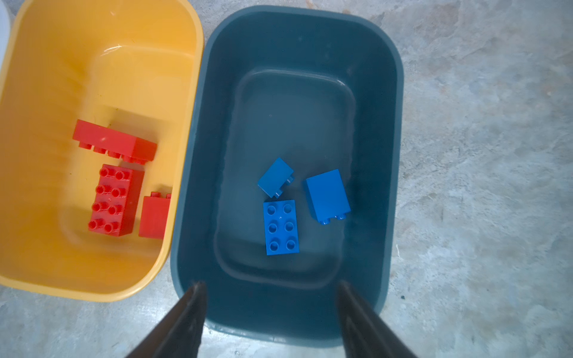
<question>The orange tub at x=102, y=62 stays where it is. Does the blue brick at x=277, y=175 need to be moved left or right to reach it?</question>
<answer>left</answer>
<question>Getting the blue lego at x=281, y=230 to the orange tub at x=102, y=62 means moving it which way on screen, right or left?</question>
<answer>left</answer>
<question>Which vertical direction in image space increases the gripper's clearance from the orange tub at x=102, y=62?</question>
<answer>down</answer>
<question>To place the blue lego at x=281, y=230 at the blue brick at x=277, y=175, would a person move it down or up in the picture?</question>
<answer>up</answer>
